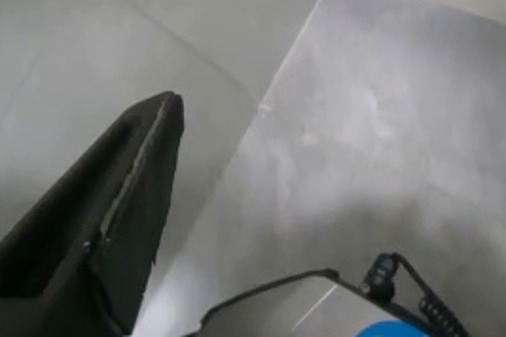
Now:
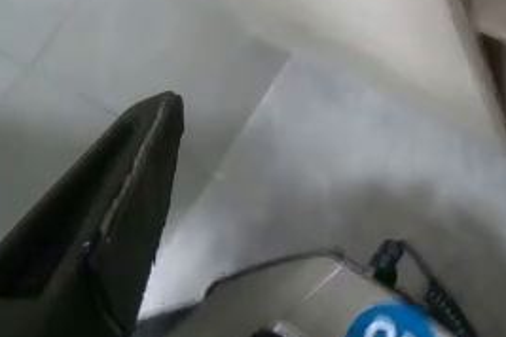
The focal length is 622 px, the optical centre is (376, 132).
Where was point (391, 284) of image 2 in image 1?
[387, 301]
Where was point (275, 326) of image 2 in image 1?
out of view
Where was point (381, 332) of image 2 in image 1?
out of view
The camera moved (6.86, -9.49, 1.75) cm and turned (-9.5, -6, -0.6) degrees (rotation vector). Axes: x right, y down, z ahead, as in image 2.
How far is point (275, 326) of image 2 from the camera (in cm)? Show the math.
Same point in image 1: out of view, so can't triangulate
Depth by eye ≈ 69.6 cm
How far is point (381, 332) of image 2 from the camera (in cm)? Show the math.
Same point in image 1: out of view, so can't triangulate
Depth by eye ≈ 66.5 cm
